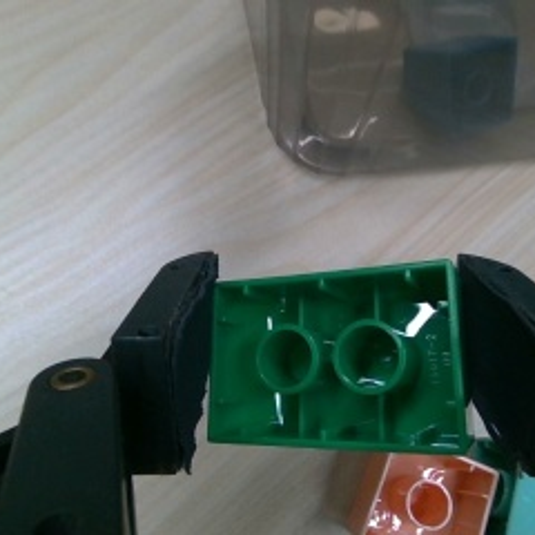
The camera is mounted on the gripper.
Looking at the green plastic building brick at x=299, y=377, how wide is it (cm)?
3.1 centimetres
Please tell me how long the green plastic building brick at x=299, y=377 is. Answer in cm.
4.5 centimetres
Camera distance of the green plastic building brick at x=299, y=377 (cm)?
9.3 centimetres
